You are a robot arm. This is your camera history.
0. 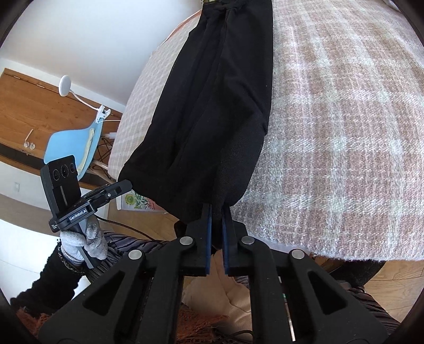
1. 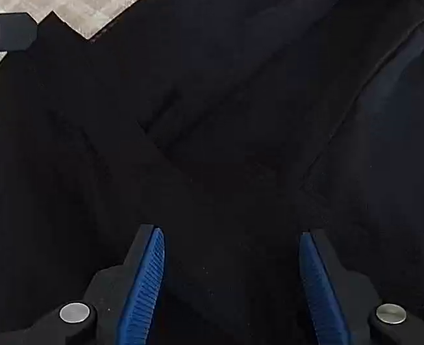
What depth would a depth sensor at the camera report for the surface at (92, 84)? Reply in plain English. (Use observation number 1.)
I'd estimate 16.4 cm.
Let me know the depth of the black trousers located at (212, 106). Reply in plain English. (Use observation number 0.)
I'd estimate 15.4 cm.
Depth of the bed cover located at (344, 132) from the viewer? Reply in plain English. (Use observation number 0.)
Looks like 8.5 cm.
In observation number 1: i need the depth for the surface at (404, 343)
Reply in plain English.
Roughly 6.7 cm from the viewpoint.
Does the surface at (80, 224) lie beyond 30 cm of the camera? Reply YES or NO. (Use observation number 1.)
NO
